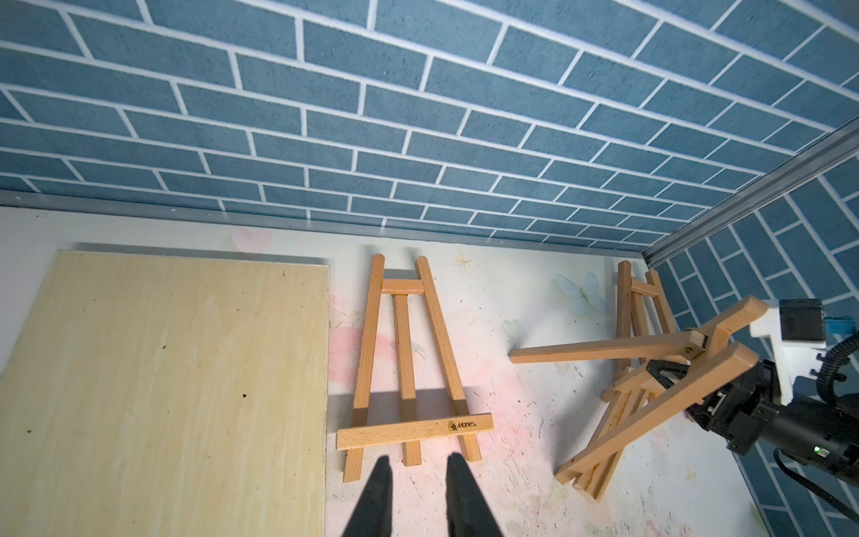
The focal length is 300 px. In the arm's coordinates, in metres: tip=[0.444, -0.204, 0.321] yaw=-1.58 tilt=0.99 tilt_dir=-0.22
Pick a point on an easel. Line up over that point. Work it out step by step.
Easel: pixel (359, 437)
Spot straight below the gripper: (339, 459)
Error right in the picture ≈ 0.015 m
Error up in the picture ≈ 0.020 m
Picture right, in the arm's axes = (cos(yaw), sin(yaw)) = (cos(-1.58), sin(-1.58)) = (-0.009, -1.000)
Picture up, in the arm's axes = (-sin(yaw), cos(yaw)) = (1.000, -0.009)
Move = error right × picture right + error up × picture up = 0.015 × (-0.009, -1.000) + 0.020 × (1.000, -0.009) = (0.020, -0.015) m
New position = tip + move = (0.444, -0.204) + (0.020, -0.015) = (0.464, -0.219) m
Length of the move = √(0.020² + (-0.015)²) = 0.025 m
Lined up before the move (within 0.02 m)? 0.025 ≥ 0.02, so no
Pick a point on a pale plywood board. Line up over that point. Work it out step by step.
Pale plywood board: pixel (150, 340)
Spot straight below the gripper: (339, 459)
Error right in the picture ≈ -0.224 m
Error up in the picture ≈ 0.113 m
Picture right, in the arm's axes = (cos(yaw), sin(yaw)) = (cos(-1.58), sin(-1.58)) = (-0.009, -1.000)
Picture up, in the arm's axes = (-sin(yaw), cos(yaw)) = (1.000, -0.009)
Move = error right × picture right + error up × picture up = -0.224 × (-0.009, -1.000) + 0.113 × (1.000, -0.009) = (0.115, 0.223) m
New position = tip + move = (0.444, -0.204) + (0.115, 0.223) = (0.559, 0.019) m
Length of the move = √(0.115² + 0.223²) = 0.251 m
Lined up before the move (within 0.02 m)? 0.251 ≥ 0.02, so no
